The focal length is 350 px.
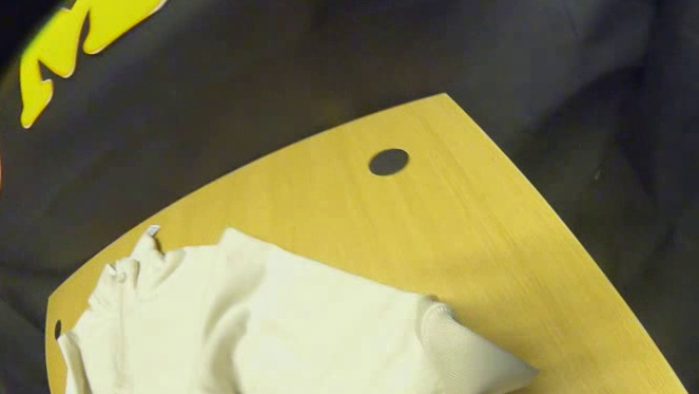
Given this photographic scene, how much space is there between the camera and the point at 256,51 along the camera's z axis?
43.7 centimetres

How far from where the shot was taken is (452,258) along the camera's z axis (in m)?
0.305

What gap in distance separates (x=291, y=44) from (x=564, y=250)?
461 mm

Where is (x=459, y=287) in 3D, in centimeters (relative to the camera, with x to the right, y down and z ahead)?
(9.6, 9.2, 27.9)

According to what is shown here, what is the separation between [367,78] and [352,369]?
45.5cm

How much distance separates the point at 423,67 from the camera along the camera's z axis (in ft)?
1.641

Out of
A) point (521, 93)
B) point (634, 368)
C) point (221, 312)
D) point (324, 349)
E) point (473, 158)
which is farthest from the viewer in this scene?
point (521, 93)

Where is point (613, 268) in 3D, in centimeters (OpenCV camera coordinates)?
(54.8, 15.9, 53.3)

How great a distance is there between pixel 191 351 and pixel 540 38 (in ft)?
2.129

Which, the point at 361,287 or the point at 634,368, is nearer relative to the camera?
the point at 634,368

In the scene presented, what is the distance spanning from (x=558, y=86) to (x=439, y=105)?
199mm

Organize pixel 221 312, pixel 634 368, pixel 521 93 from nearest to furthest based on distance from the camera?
pixel 634 368, pixel 221 312, pixel 521 93

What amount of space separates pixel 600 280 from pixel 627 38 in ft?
1.429

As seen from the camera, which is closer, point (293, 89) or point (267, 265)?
point (267, 265)

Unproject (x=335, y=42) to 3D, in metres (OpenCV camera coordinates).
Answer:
(-0.039, -0.254, 0.451)

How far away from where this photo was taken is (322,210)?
16.45 inches

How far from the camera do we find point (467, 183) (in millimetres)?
371

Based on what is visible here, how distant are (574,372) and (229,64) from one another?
1.893 ft

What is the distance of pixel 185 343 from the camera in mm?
320

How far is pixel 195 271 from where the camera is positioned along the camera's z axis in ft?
1.307

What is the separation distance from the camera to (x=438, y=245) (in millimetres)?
322

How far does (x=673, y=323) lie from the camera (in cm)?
34.5

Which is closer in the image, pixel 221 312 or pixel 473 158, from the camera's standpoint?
pixel 221 312
